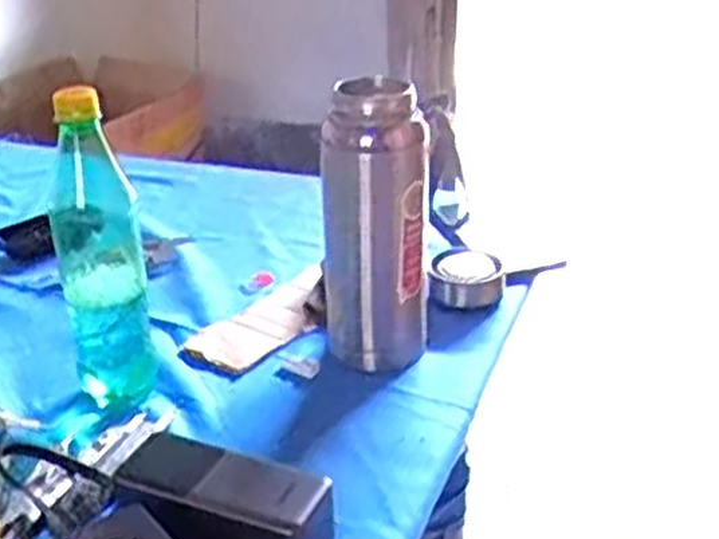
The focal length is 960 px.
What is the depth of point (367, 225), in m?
0.710
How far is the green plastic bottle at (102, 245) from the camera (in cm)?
70.5
